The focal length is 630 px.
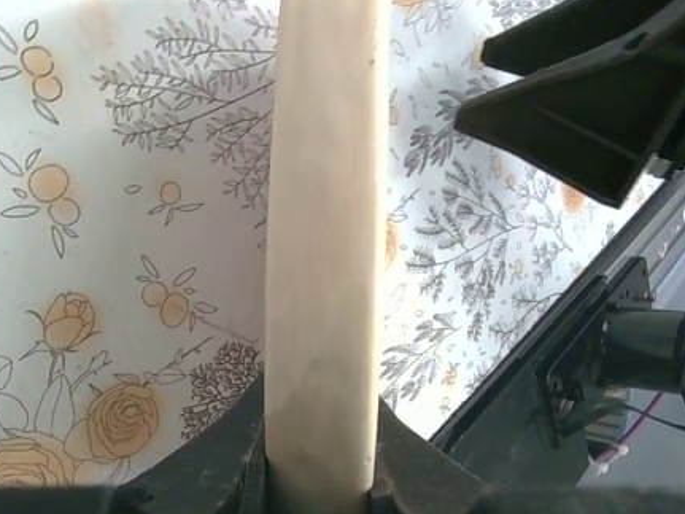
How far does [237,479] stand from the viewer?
0.257 feet

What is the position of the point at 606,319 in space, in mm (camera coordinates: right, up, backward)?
(203, -48, -482)

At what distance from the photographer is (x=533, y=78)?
0.262 meters

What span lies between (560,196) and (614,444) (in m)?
0.225

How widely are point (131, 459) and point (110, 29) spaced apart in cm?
14.5

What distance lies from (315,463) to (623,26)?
300 mm

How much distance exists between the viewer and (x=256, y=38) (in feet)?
0.828

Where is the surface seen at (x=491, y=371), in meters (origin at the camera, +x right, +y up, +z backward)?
(0.092, -0.071, -0.385)

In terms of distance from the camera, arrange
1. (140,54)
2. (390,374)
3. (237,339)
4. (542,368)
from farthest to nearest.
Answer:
1. (542,368)
2. (390,374)
3. (237,339)
4. (140,54)

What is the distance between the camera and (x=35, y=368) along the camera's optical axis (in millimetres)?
188

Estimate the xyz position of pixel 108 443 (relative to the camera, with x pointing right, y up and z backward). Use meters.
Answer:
(-0.080, -0.063, -0.205)

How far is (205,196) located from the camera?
234 millimetres

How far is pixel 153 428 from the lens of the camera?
0.712 ft

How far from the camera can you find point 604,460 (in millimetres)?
511

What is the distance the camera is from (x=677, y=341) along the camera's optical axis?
440 mm

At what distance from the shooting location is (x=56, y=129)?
0.195 metres

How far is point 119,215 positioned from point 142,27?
0.065m

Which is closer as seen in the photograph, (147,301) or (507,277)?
(147,301)

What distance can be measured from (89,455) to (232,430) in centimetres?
12.8

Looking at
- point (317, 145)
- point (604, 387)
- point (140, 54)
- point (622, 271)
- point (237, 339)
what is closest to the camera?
point (317, 145)

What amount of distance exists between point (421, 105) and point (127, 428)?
21.6 cm

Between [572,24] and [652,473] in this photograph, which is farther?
[652,473]

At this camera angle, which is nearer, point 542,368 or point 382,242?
point 382,242
